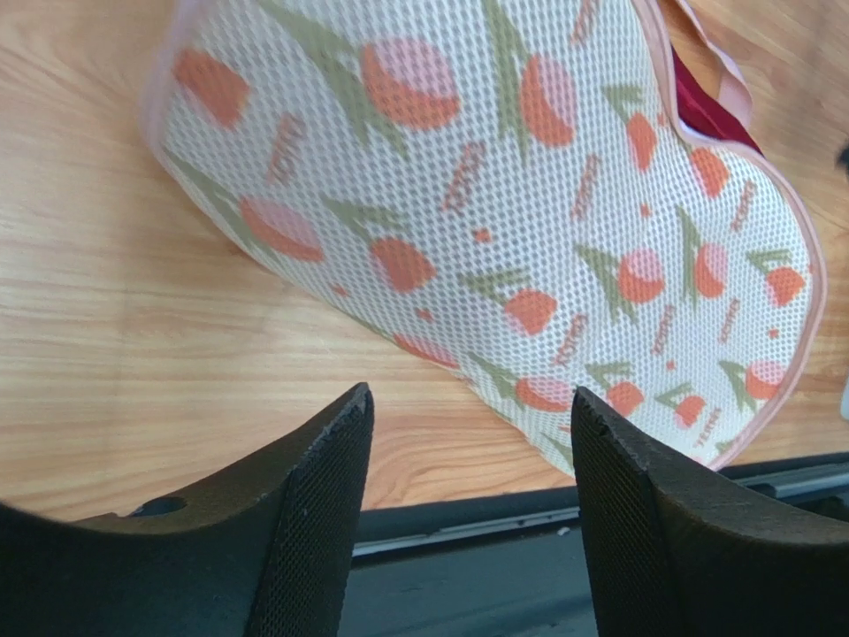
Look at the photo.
To group a napkin with the strap at x=731, y=87, which side of the photo, left or right, should it be placed on? -> Right.
Suppose the strap at x=731, y=87 gets flicked horizontally so it crosses the whole picture before leaving. Does it go right or left? -> Left.
